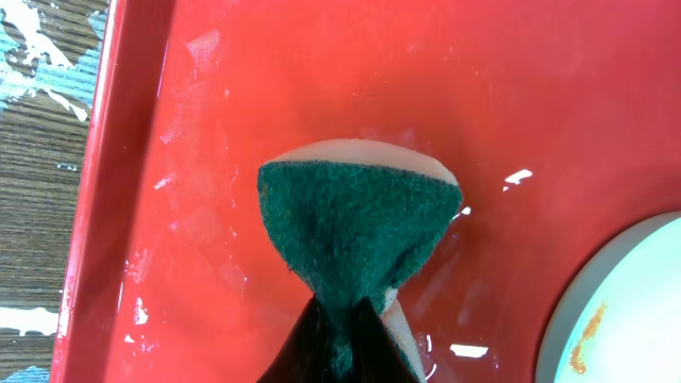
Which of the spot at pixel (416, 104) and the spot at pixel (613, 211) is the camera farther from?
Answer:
the spot at pixel (613, 211)
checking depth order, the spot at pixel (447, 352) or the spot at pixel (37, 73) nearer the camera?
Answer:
the spot at pixel (37, 73)
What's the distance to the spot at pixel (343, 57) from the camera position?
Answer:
roughly 13.6 cm
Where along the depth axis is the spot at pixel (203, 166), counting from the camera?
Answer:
roughly 13.0 cm
